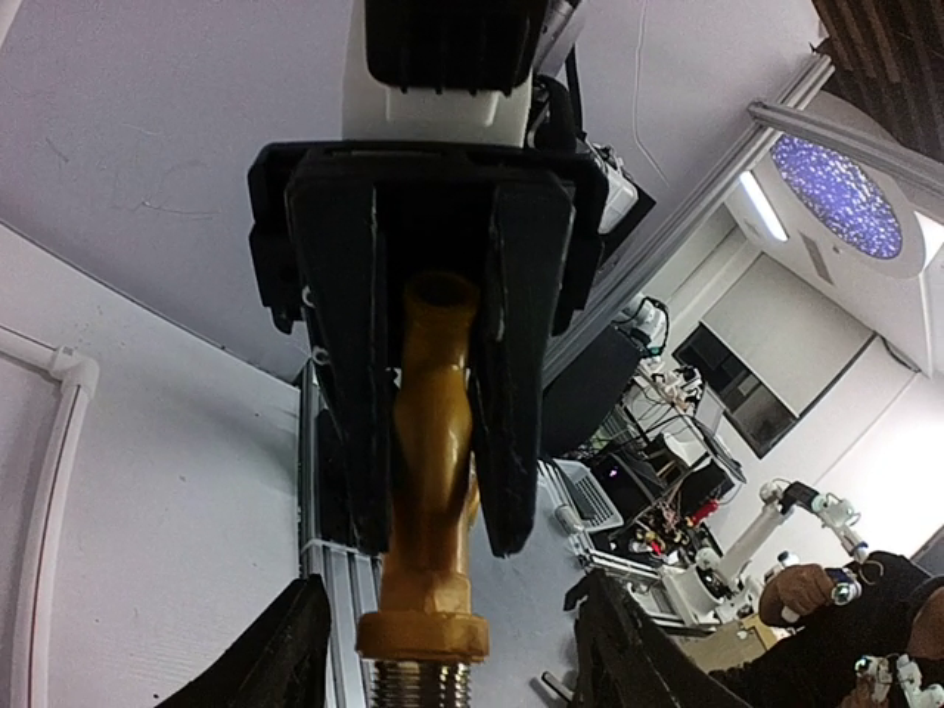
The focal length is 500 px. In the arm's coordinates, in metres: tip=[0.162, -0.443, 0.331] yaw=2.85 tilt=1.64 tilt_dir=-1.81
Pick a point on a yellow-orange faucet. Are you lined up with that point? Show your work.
Yellow-orange faucet: pixel (424, 634)
Going straight down, the gripper lands at: (461, 598)
Gap right in the image ≈ -0.011 m
Gap up in the image ≈ -0.016 m
Image right, in the arm's axes = (cos(yaw), sin(yaw)) = (cos(2.85), sin(2.85)) = (-0.958, 0.287)
Image up, in the arm's axes = (-sin(yaw), cos(yaw)) = (-0.287, -0.958)
Move = gap right × image right + gap up × image up = -0.011 × (-0.958, 0.287) + (-0.016) × (-0.287, -0.958) = (0.015, 0.012) m
Goal = tip + move = (0.162, -0.443) + (0.015, 0.012) = (0.177, -0.431) m
Distance to move = √(0.015² + 0.012²) = 0.019 m
Lined up (within 0.02 m)? 0.019 < 0.02, so yes
